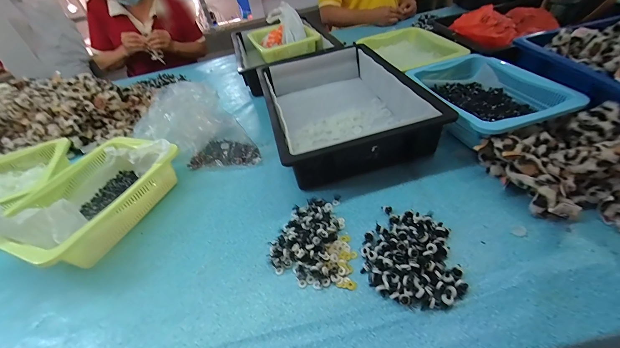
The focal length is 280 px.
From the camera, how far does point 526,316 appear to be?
1.028 ft

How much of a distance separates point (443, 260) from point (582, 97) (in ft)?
1.238

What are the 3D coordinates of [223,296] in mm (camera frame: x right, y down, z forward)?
(-121, 171, 393)

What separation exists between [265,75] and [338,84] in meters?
0.207

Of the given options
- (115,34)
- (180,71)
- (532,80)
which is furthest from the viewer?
(115,34)

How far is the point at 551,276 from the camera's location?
338 millimetres

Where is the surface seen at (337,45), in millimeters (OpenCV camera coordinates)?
(80, -371, 809)

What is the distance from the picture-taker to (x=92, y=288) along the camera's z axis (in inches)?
17.09

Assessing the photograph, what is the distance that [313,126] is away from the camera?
0.648 m

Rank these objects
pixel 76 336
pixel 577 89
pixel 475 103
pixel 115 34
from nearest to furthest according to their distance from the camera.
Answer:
pixel 76 336
pixel 577 89
pixel 475 103
pixel 115 34

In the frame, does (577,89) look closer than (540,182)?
No

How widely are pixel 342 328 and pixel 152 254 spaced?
13.06 inches

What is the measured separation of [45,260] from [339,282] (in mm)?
418

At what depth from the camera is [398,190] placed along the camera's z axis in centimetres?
48.9

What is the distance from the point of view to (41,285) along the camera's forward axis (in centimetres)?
45.2

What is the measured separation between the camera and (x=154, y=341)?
361 millimetres

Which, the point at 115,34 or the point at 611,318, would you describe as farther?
the point at 115,34

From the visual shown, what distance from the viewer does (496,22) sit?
25.79 inches

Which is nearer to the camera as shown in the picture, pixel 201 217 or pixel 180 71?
pixel 201 217

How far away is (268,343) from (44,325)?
334 millimetres

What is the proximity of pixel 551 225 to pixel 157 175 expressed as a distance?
0.646 m

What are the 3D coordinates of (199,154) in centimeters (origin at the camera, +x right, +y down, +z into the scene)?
(-24.4, -4.4, 61.5)

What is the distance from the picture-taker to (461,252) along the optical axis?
1.255ft
